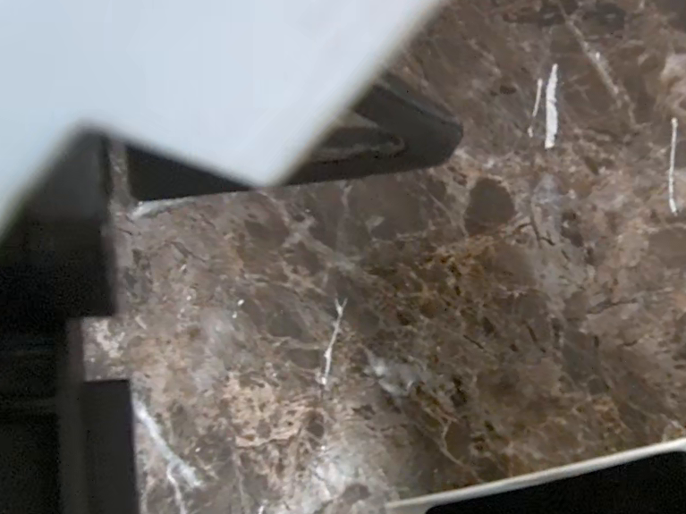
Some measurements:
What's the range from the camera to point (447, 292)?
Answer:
About 18.1 centimeters
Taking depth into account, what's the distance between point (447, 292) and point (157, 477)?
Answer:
About 10.7 centimeters
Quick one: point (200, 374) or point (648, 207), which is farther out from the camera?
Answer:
Point (200, 374)
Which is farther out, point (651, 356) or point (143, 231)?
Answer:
Point (143, 231)
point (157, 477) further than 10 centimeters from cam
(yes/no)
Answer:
Yes
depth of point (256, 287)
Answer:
About 21.4 centimeters
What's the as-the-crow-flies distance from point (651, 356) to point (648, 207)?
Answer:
About 4.1 centimeters
